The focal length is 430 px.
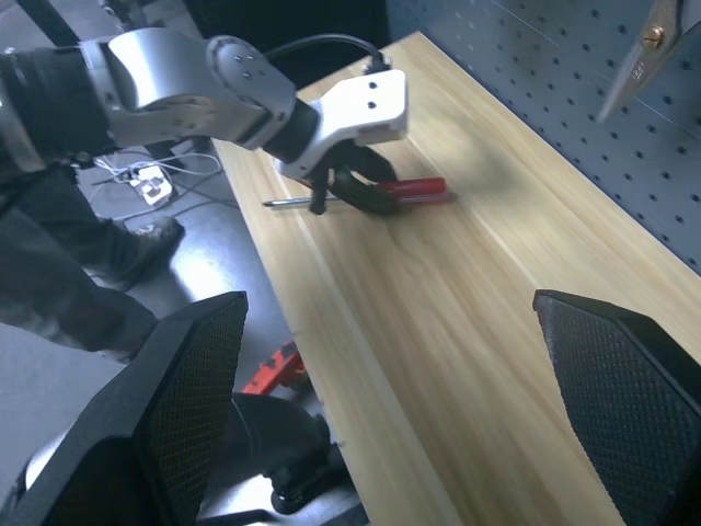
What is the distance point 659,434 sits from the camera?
64mm

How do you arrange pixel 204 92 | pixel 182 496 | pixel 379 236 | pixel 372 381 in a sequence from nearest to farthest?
pixel 182 496, pixel 204 92, pixel 372 381, pixel 379 236

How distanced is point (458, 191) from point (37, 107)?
0.320 metres

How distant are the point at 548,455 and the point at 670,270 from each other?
0.167m

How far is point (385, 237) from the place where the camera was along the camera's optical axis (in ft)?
1.285

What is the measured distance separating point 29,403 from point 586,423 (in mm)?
1448

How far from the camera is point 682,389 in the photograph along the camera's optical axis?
0.200 feet

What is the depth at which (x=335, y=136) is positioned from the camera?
1.006 feet

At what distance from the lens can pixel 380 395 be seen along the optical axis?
0.321 m

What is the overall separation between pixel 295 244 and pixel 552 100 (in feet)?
0.857

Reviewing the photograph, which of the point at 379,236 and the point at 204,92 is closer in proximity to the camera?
the point at 204,92

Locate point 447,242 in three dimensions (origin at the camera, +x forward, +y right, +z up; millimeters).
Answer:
(374, 89, 17)

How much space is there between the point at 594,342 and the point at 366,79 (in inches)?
10.46

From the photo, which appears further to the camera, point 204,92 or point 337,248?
point 337,248

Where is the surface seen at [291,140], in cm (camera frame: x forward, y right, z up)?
(31.1, -3.8, 8.7)

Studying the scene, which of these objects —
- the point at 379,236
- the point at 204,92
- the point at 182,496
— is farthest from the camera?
the point at 379,236

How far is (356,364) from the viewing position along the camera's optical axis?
33.7 cm

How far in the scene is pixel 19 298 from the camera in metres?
0.781

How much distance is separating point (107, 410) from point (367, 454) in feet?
0.891

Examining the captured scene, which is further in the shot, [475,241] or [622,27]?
[475,241]

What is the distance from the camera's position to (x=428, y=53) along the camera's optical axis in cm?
51.5

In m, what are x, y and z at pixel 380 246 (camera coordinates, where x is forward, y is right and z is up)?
(0.388, 0.032, 0.014)

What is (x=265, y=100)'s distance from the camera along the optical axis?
28.2 centimetres
